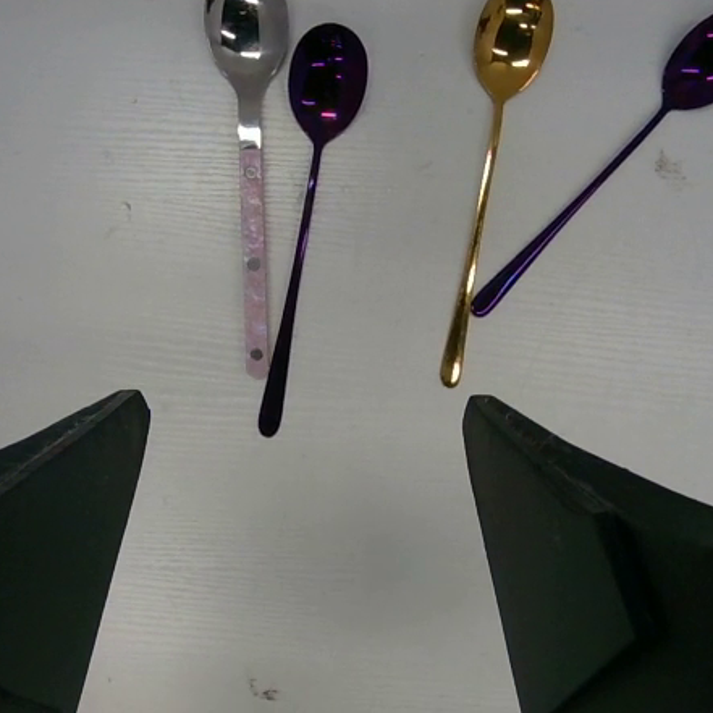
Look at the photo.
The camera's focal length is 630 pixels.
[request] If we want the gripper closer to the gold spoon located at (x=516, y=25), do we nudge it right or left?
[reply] right
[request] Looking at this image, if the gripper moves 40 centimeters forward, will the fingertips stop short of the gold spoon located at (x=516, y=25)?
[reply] no
